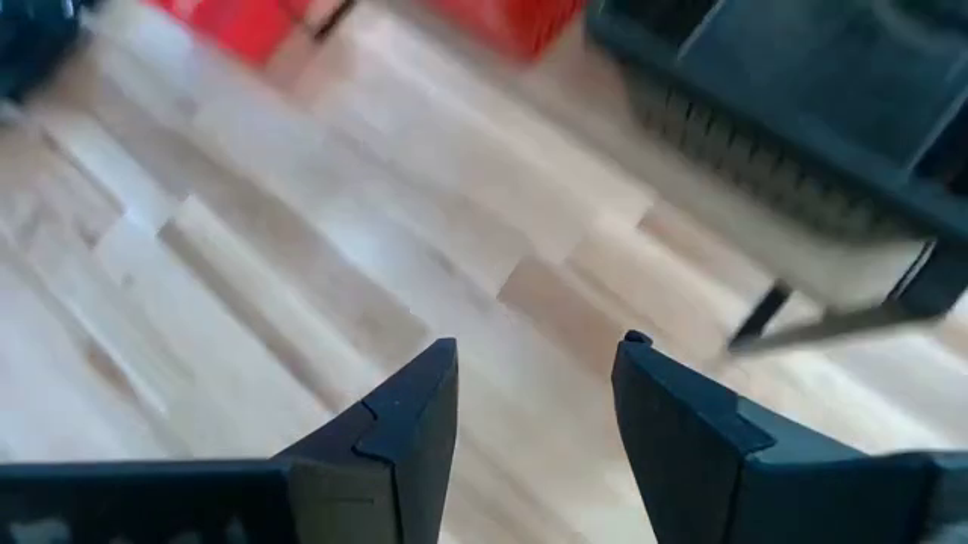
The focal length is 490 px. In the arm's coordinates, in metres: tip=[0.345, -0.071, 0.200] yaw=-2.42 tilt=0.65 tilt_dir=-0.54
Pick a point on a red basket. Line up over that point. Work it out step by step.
Red basket: at (519, 24)
Spot straight below the gripper: (584, 385)
Error right in the image ≈ -0.035 m
Error up in the image ≈ 0.263 m
Image right, in the arm's axes = (cos(yaw), sin(yaw)) = (cos(-2.42), sin(-2.42)) = (-0.751, -0.661)
Image up, in the arm's axes = (-sin(yaw), cos(yaw)) = (0.661, -0.751)
Move = error right × image right + error up × image up = -0.035 × (-0.751, -0.661) + 0.263 × (0.661, -0.751) = (0.200, -0.174) m
Goal = tip + move = (0.345, -0.071) + (0.200, -0.174) = (0.545, -0.245) m
Length of the move = √(0.200² + (-0.174)²) = 0.265 m
Lined up before the move (within 0.02 m)? 0.265 ≥ 0.02, so no
